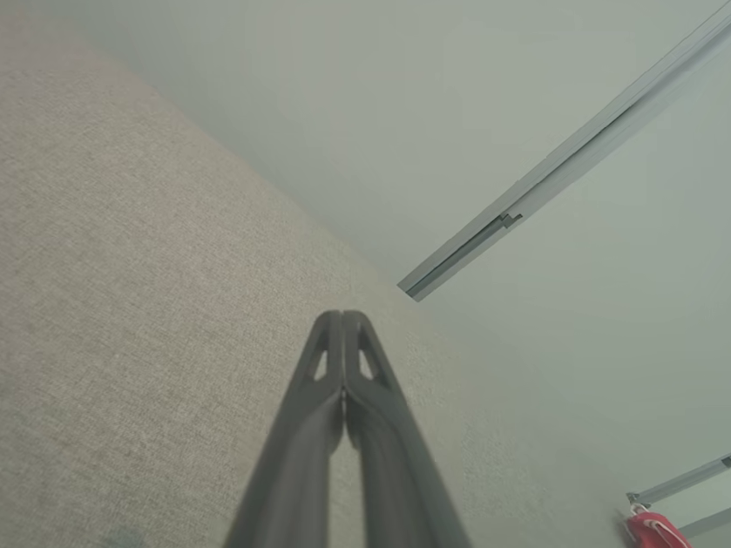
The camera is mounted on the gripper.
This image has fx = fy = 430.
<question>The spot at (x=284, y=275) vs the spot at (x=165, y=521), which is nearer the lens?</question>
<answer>the spot at (x=165, y=521)</answer>
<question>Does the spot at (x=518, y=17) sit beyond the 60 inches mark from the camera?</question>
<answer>nope</answer>
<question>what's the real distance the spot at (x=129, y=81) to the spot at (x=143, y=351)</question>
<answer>11.3 inches</answer>
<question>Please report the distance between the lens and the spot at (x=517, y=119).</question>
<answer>26.3 inches</answer>
